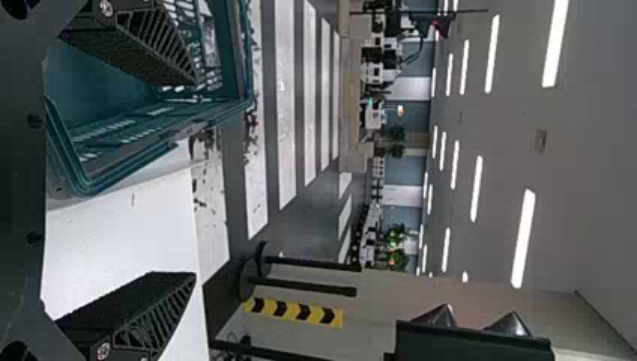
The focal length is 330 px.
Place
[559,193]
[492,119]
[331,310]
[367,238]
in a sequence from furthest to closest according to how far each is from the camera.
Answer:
[367,238] > [492,119] > [559,193] > [331,310]

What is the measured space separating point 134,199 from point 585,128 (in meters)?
3.465

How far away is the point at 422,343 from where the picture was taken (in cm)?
161.0

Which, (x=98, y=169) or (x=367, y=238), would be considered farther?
(x=367, y=238)

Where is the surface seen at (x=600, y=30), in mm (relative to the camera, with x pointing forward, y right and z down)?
(2670, 2324, -1224)

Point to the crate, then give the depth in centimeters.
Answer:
[150, 139], 29.8 centimeters

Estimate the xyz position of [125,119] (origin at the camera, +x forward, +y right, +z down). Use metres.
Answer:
(0.399, -0.238, -0.073)

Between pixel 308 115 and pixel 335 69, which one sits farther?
pixel 335 69

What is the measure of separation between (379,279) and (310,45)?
2868 millimetres

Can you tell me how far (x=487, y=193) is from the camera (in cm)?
542.1

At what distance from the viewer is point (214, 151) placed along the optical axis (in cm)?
205.1

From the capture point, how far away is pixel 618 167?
92.13 inches

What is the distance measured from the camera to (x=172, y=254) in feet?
1.812

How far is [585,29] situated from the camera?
2.883m

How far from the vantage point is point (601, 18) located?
2.652 metres

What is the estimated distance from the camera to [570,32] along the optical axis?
3.125 metres

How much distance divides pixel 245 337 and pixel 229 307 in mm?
436

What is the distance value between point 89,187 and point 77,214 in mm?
216
